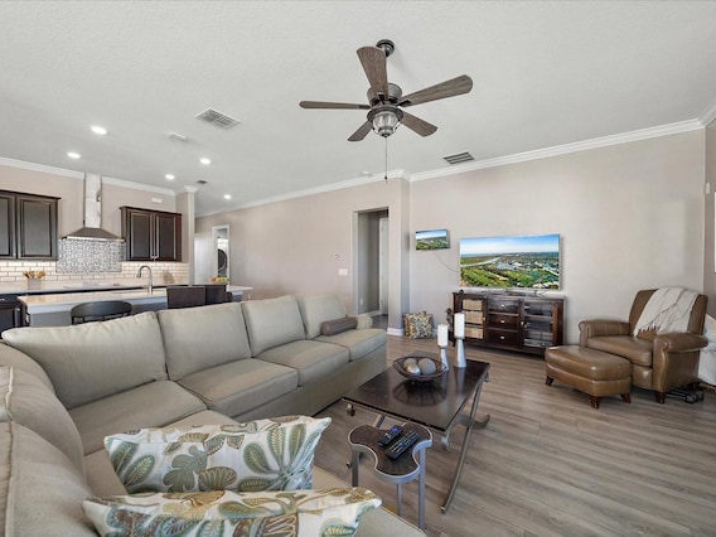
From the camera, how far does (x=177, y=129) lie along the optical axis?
3549 millimetres

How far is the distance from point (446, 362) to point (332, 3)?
2.41 metres

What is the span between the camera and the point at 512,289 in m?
4.09

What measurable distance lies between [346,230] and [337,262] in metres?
0.67

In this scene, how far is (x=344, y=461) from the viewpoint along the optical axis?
73.1 inches

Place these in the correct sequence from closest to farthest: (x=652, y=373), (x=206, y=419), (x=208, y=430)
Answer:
(x=208, y=430), (x=206, y=419), (x=652, y=373)

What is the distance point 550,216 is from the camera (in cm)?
390

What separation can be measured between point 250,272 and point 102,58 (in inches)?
216

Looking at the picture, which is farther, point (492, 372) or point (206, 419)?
point (492, 372)

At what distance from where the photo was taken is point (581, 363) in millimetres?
2447

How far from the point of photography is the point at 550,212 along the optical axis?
3.90 meters

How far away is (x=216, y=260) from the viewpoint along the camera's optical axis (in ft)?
28.7

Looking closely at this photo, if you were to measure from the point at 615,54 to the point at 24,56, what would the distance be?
4.38 m

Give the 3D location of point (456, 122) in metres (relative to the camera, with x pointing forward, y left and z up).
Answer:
(3.22, -1.10, 1.60)

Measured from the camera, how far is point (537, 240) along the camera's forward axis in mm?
3884

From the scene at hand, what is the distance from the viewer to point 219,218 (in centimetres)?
831

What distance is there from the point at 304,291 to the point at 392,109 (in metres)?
4.77

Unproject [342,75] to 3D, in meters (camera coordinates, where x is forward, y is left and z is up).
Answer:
(2.48, 0.12, 1.60)

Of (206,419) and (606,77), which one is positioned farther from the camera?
(606,77)

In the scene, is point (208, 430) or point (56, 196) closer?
point (208, 430)

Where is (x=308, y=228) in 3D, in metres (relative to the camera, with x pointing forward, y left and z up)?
(6.31, 1.01, 0.83)

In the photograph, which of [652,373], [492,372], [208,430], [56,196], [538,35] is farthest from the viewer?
[56,196]

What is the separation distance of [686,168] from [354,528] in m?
4.76
